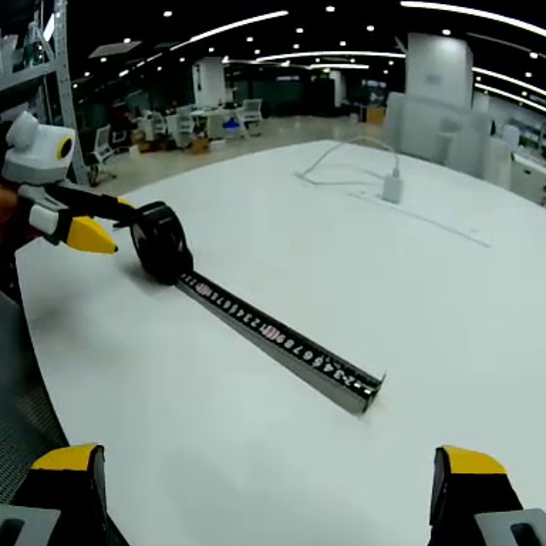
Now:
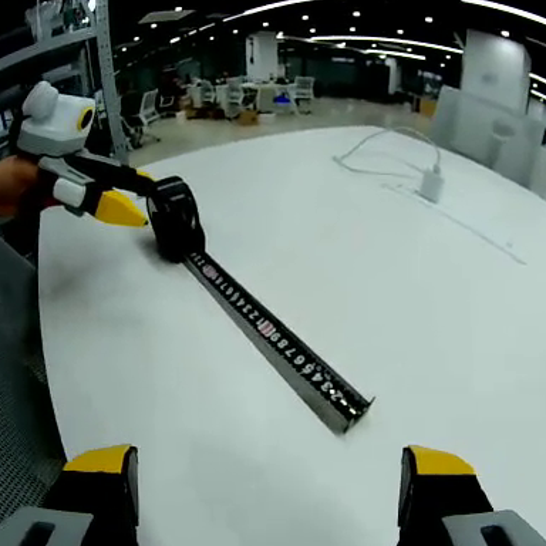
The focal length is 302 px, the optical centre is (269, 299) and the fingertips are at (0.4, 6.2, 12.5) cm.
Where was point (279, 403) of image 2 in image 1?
[291, 397]
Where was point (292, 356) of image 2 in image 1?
[300, 353]
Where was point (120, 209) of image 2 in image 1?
[93, 237]
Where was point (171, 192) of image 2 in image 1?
[158, 216]
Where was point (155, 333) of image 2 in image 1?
[158, 351]
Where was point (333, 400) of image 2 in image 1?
[347, 385]
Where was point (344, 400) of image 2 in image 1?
[358, 383]
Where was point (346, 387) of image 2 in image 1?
[356, 371]
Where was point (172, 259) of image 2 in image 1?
[164, 281]
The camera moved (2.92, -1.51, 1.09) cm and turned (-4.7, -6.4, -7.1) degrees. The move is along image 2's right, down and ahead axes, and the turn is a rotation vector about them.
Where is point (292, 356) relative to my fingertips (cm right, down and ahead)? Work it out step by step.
Same point in image 1: (300, 353)
Lens distortion: small
Corrected for the turn = (300, 353) rotated by (4.7, 6.4, 7.1) degrees = (329, 334)
Disparity in x = 329 − 292 = 37 px
Pixels from centre = 329 − 269 = 60 px
Depth = (focal length × move right − pixels from centre × move ahead) / disparity = (302 × 2.92 − 60 × 1.09) / 37 = (881.84 − 65.4) / 37 = 816.44 / 37 = 22.1 cm
Right of the camera = (x − centre x) × depth / focal length = (292 − 269) × 22.1 / 302 = 1.7 cm
Down from the camera = (y − centre y) × depth / focal length = (356 − 299) × 22.1 / 302 = 4.2 cm
Offset = (right, down, depth) − fingertips = (1.7, 4.2, 22.1) − (0.4, 6.2, 12.5) = (1.3, -2.0, 9.6) cm
If I closed now, would that point be between the fingertips? no
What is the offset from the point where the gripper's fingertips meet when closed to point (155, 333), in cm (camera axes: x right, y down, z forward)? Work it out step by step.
Same point in image 1: (158, 351)
Lens distortion: small
Corrected for the turn = (158, 351) rotated by (4.7, 6.4, 7.1) degrees = (192, 313)
Disparity in x = 192 − 155 = 37 px
Pixels from centre = 192 − 269 = -77 px
Depth = (focal length × move right − pixels from centre × move ahead) / disparity = (302 × 2.92 − (-77) × 1.09) / 37 = (881.84 − (-83.93)) / 37 = 965.77 / 37 = 26.1 cm
Right of the camera ≈ -10.4 cm
Down from the camera ≈ 3.1 cm
Offset = (right, down, depth) − fingertips = (-10.4, 3.1, 26.1) − (0.4, 6.2, 12.5) = (-10.8, -3.1, 13.6) cm
If I closed now, would that point be between the fingertips? no
